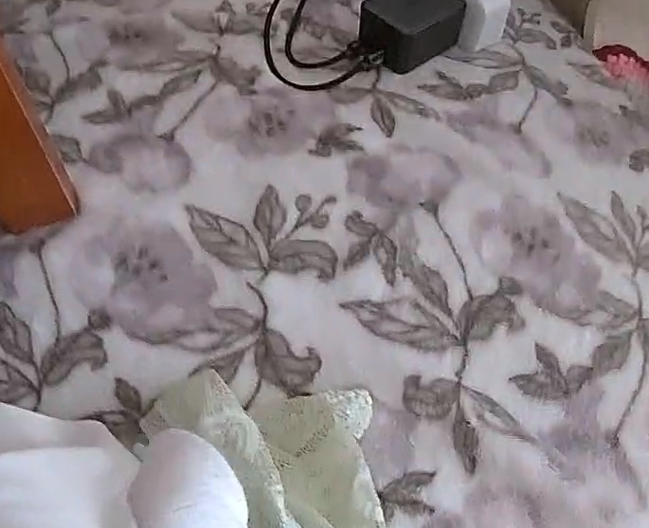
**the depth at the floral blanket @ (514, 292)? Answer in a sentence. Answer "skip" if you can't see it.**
Its depth is about 29.2 centimetres.

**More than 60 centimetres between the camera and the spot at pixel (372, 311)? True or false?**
false

